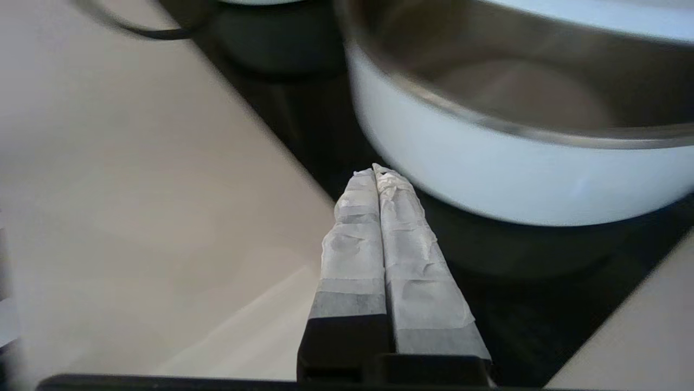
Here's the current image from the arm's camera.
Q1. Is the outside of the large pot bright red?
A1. No, its outside is white.

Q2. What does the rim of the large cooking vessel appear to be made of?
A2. Bare, silvery metal

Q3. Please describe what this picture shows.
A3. A gripper with two fingers wrapped in pale tape points toward a large white pot with a metal interior, which rests on a dark surface bordered by a pale countertop.

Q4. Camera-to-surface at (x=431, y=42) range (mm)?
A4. It's 358 millimetres away.

